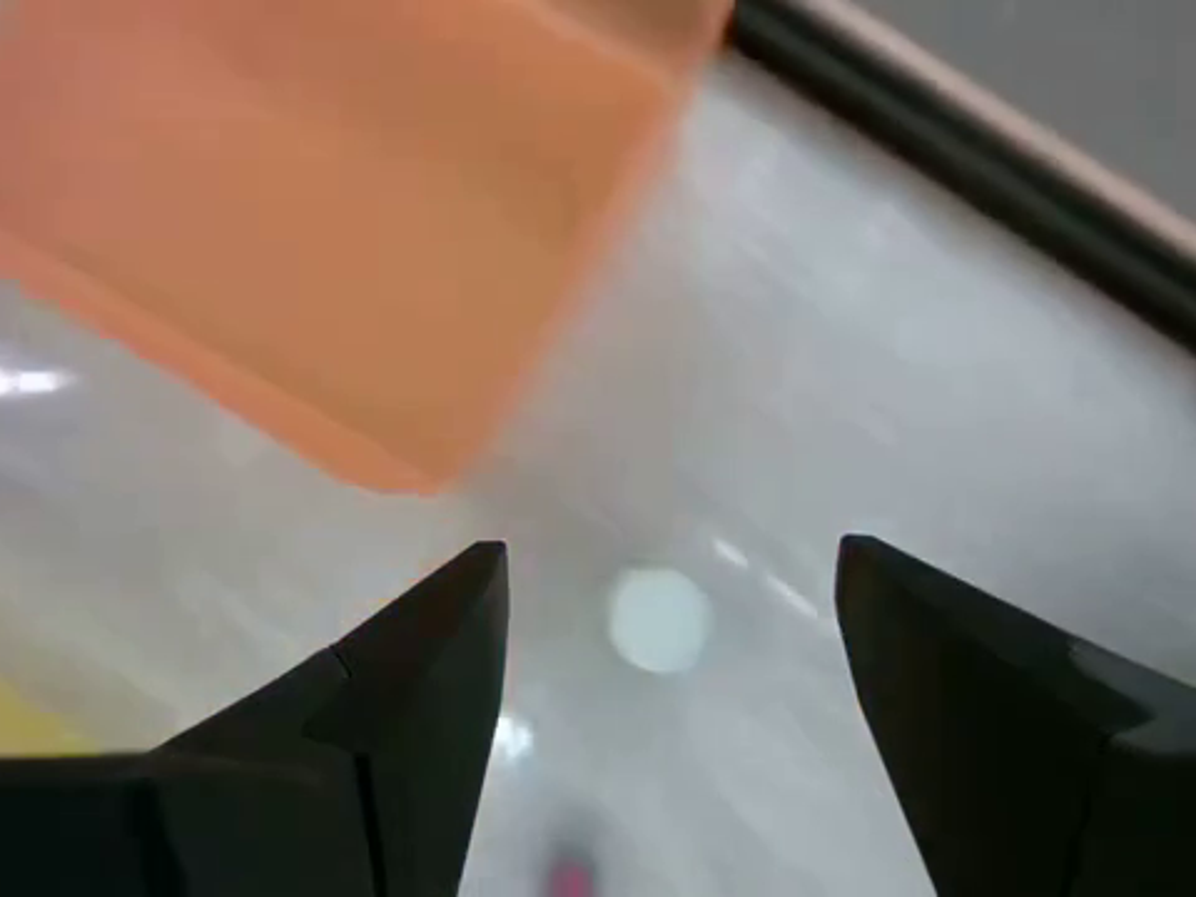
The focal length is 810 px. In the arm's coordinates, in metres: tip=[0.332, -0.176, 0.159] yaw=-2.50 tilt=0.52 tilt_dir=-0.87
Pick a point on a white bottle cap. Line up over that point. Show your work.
White bottle cap: at (661, 619)
Spot straight below the gripper: (664, 577)
Gap right in the picture ≈ -0.002 m
Gap up in the picture ≈ -0.014 m
Picture right, in the arm's axes = (cos(yaw), sin(yaw)) = (cos(-2.50), sin(-2.50)) = (-0.801, -0.598)
Picture up, in the arm's axes = (-sin(yaw), cos(yaw)) = (0.598, -0.801)
Move = gap right × picture right + gap up × picture up = -0.002 × (-0.801, -0.598) + (-0.014) × (0.598, -0.801) = (-0.007, 0.012) m
Target = tip + move = (0.332, -0.176) + (-0.007, 0.012) = (0.325, -0.164) m
Length of the move = √((-0.007)² + 0.012²) = 0.014 m
Already lined up (within 0.02 m)? 0.014 < 0.02, so yes
